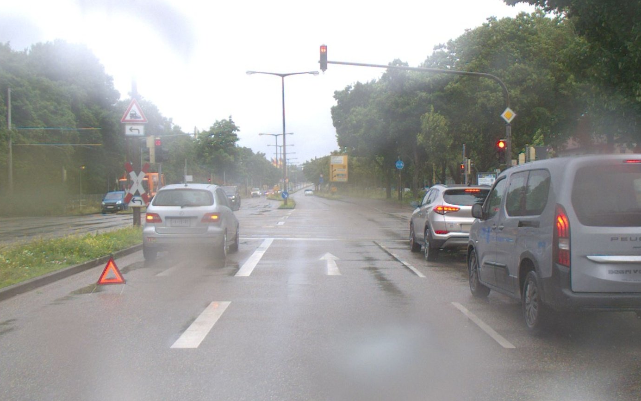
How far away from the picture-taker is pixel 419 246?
51.7 feet

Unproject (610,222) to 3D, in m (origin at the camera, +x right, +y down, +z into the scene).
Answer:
(2.78, 0.20, 7.08)

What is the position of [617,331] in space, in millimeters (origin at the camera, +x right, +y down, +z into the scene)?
(2823, 1183, 7012)

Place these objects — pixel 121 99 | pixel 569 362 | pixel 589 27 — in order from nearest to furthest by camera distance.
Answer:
pixel 569 362 → pixel 589 27 → pixel 121 99

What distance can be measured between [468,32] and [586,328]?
5743 centimetres

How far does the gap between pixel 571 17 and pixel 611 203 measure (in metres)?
13.3

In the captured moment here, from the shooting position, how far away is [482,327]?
8291 millimetres

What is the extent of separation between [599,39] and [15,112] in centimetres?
7067

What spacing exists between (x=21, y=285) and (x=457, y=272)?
849cm

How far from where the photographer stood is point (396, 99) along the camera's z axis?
2489 inches

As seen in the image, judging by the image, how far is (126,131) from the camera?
78.8ft

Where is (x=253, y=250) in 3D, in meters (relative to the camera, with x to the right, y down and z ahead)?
(-1.65, 1.18, 18.64)

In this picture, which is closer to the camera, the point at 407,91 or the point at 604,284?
the point at 604,284

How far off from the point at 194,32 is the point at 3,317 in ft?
53.8

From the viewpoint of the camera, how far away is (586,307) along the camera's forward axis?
7107 mm

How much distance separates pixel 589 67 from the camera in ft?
63.3

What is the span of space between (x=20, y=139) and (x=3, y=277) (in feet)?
234

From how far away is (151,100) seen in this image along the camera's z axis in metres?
24.1

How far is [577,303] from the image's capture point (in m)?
7.10

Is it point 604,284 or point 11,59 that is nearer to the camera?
point 604,284

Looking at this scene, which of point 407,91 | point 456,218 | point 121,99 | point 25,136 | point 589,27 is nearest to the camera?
point 456,218

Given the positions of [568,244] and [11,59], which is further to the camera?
[11,59]

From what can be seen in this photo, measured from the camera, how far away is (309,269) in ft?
46.0
